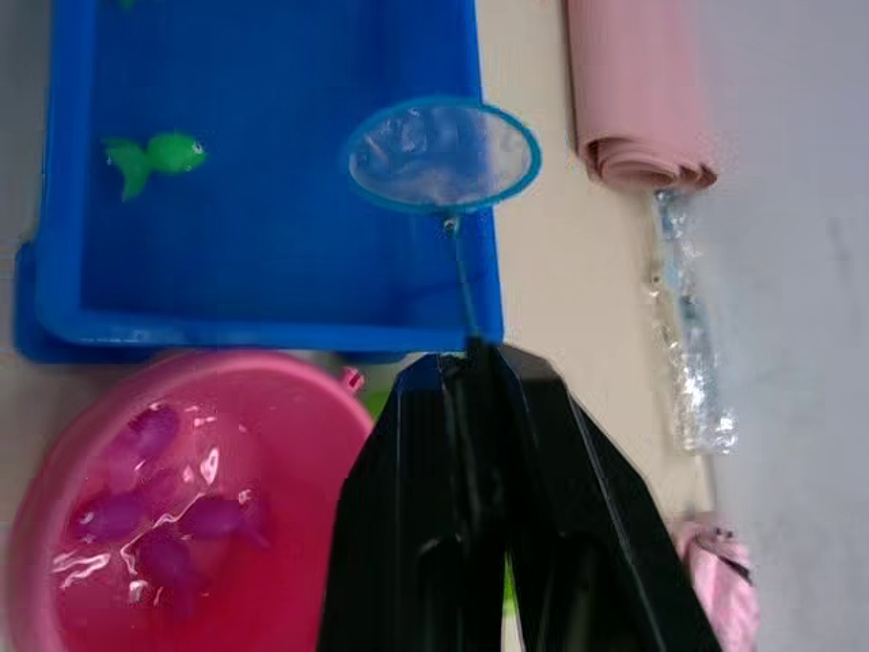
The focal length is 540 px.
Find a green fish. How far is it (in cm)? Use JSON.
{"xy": [177, 152], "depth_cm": 21.8}
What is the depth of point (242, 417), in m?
0.21
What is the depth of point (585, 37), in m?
0.49
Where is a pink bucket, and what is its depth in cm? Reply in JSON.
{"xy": [281, 454], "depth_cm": 21.7}
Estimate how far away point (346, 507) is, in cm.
6.3
